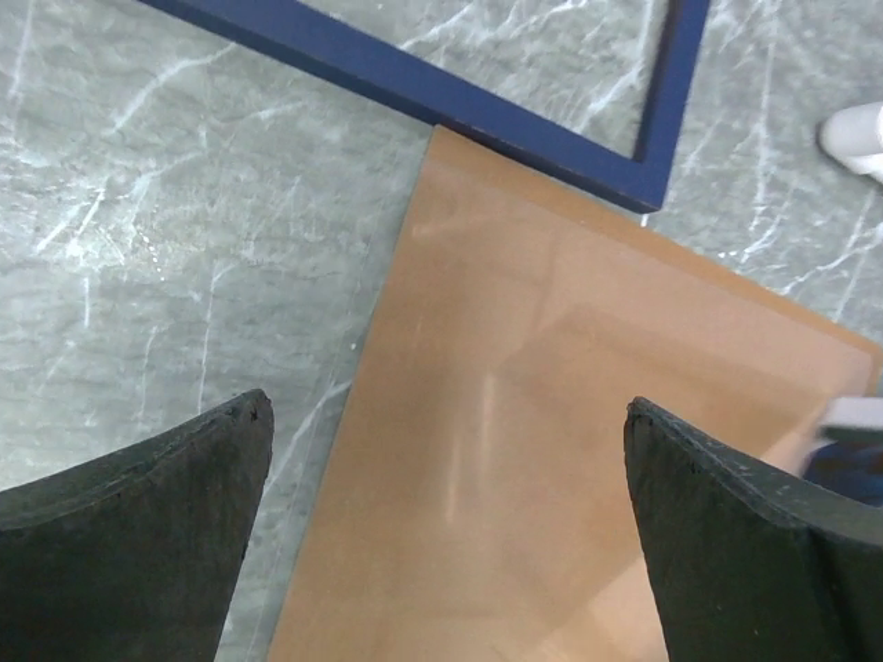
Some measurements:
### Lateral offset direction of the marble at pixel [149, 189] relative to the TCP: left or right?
left

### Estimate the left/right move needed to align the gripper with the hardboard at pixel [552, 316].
5.1 cm right

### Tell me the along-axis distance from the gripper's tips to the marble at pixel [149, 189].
12.4 cm

